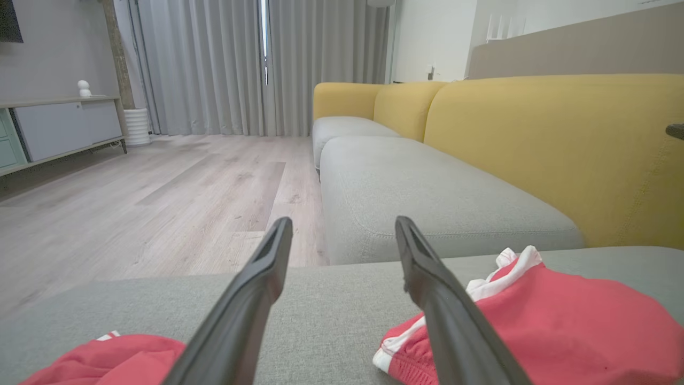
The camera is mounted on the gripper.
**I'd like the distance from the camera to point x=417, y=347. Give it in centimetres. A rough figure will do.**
~19cm

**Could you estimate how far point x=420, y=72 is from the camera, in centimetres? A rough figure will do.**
~230cm

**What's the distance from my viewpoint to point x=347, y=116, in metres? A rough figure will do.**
~2.62m

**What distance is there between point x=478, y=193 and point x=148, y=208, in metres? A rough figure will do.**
~1.50m

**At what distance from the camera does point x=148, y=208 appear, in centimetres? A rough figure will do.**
~132cm

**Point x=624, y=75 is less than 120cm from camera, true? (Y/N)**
Y

